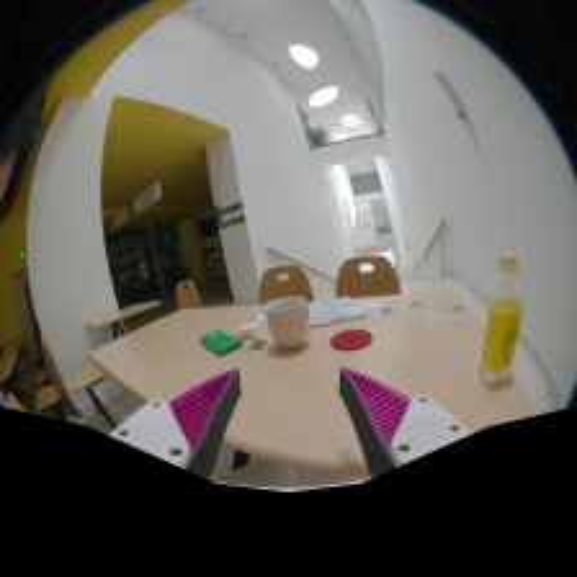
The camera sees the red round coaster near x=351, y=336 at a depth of 45.5 centimeters.
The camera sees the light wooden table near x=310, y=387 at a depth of 31.9 centimeters.
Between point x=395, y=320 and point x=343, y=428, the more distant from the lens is point x=395, y=320.
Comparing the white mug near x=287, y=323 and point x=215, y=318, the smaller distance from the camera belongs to the white mug near x=287, y=323.
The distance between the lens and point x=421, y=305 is 53.0 centimeters.
